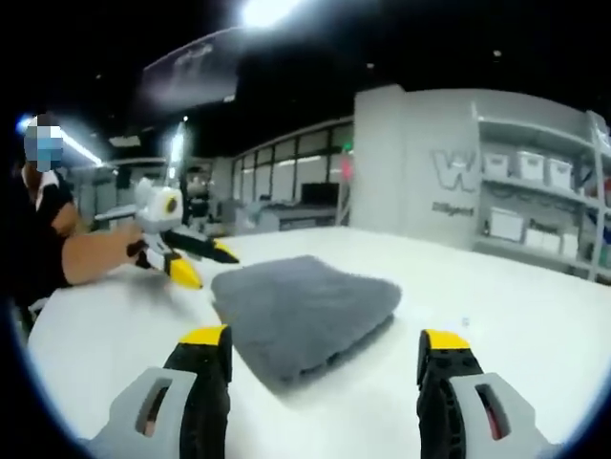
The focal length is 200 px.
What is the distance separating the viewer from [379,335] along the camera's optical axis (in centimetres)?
21.0

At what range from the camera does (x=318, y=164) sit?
12.913 ft

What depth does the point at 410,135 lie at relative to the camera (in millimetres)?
2169

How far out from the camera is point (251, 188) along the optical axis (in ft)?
17.133

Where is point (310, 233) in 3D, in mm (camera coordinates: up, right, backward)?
(17, -28, -820)

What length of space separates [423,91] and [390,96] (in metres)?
0.484

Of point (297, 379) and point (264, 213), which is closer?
point (297, 379)

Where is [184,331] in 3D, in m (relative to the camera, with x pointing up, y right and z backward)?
(-0.109, -0.156, -0.181)

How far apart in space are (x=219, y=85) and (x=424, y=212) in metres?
2.407

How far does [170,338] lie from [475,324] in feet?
1.284

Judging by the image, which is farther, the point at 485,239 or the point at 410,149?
the point at 410,149

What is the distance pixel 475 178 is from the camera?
1.730 meters

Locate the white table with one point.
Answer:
[516, 296]

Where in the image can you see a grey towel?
[301, 306]

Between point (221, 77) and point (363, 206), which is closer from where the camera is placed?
point (221, 77)

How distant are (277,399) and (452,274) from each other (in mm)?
449

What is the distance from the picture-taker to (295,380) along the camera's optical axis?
0.468ft

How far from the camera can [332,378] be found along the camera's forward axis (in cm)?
14.7

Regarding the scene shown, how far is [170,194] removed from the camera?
0.808 ft
